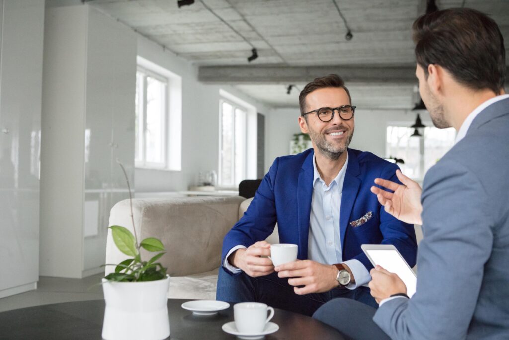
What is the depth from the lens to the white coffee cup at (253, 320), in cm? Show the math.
Opposite edges: (233, 312), (274, 312)
Real size parallel to the image plane ≈ 8.7 cm
Size in the image = 274 - 233 = 41 px
Focal length ≈ 500 px
Distance from the camera = focal length · real size / size in the image = 500 · 8.7 / 41 = 106.1 cm
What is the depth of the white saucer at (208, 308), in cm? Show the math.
Opposite edges: (181, 306), (229, 306)
Real size parallel to the image plane ≈ 12.3 cm
Size in the image = 229 - 181 = 48 px
Distance from the camera = focal length · real size / size in the image = 500 · 12.3 / 48 = 128.1 cm
